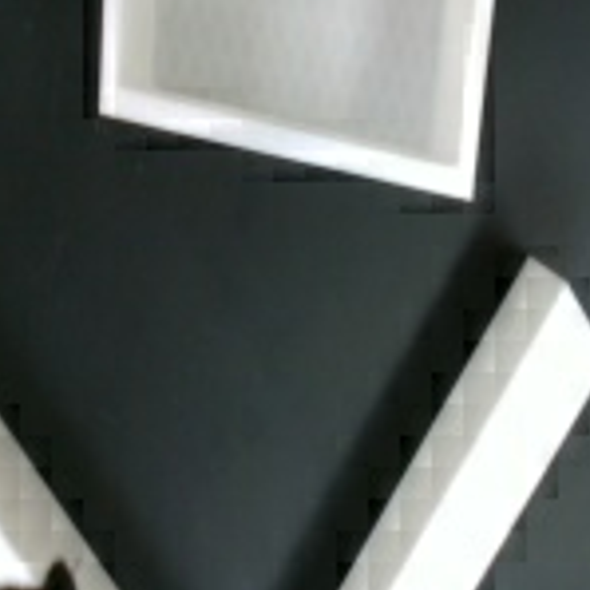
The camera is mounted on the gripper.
Relative to the camera, the white open-topped tray at (x=298, y=25) sits at a depth of 0.21 meters.
From the viewpoint of this photo, the spot at (x=397, y=453) is 0.22 meters away.
Checking the spot at (x=576, y=453) against the spot at (x=112, y=37), the farther from the camera turns out to be the spot at (x=576, y=453).
The spot at (x=45, y=287) lies at roughly 0.22 meters from the camera.
From where the picture was taken, the spot at (x=382, y=41) is about 0.21 meters away.
The spot at (x=136, y=536) appears at a camera distance of 0.23 meters.
From the viewpoint of this photo, the spot at (x=227, y=17) is 0.21 meters away.
